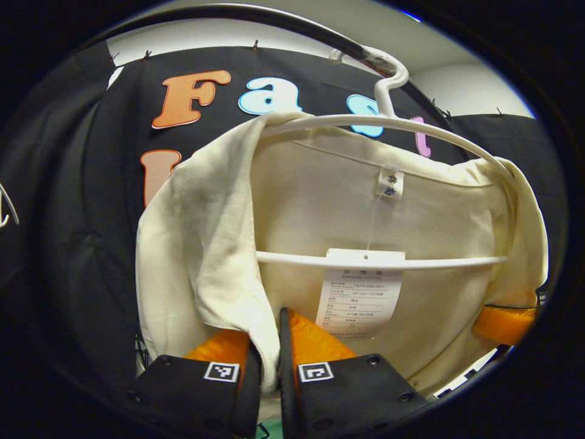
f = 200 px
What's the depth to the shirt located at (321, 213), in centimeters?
12.0cm.
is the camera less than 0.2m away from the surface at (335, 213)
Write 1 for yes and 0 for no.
1
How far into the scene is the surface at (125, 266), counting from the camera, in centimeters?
53.5cm.
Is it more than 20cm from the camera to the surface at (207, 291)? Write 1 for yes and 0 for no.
0
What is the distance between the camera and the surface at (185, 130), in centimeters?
51.5cm.
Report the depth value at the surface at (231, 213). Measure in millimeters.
94mm.
